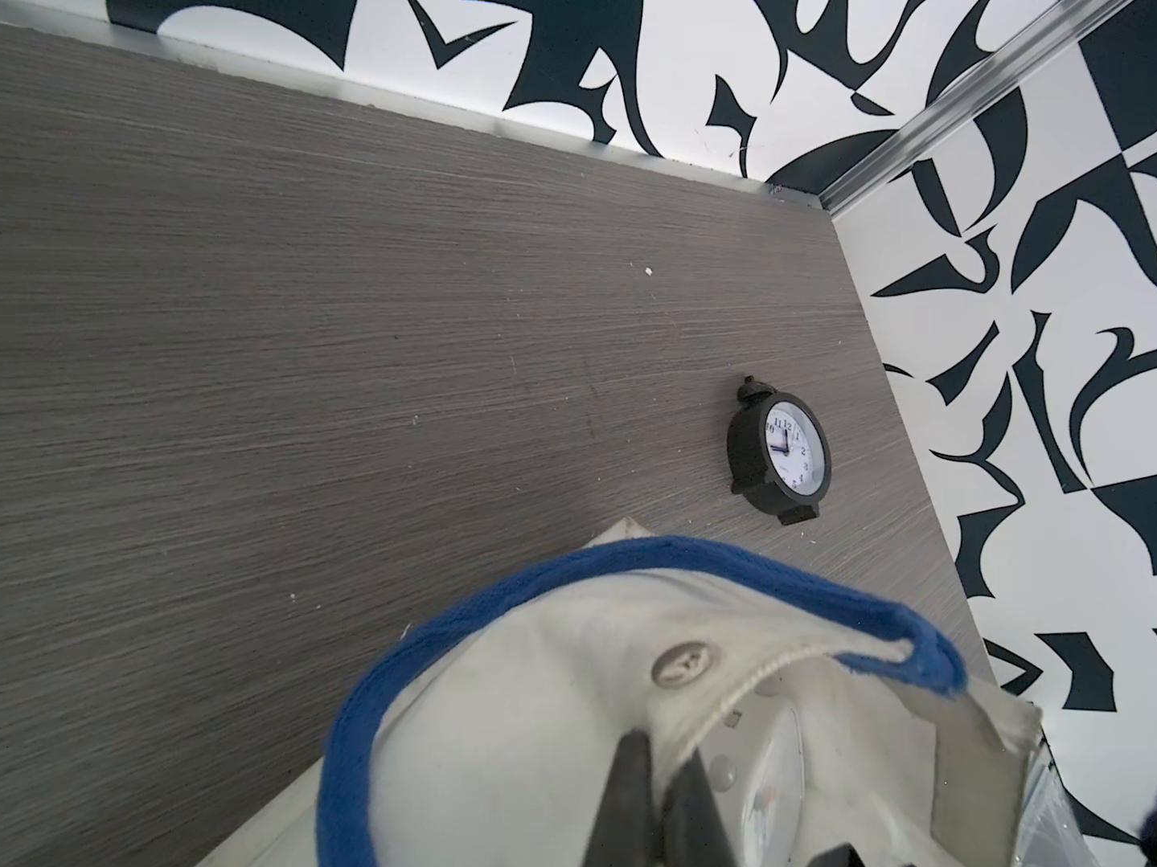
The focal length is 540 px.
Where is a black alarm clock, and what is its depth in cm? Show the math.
Pixel: (780, 456)
Edges: (766, 512), (793, 395)
Apparent size = √((793 − 766)² + (512 − 395)²) = 120 px
Real size ≈ 10.9 cm
Depth = focal length × real size ÷ apparent size = 540 × 10.9 ÷ 120 = 49.0 cm
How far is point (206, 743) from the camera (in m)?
0.240
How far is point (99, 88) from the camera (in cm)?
28.3
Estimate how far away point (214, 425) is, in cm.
27.3
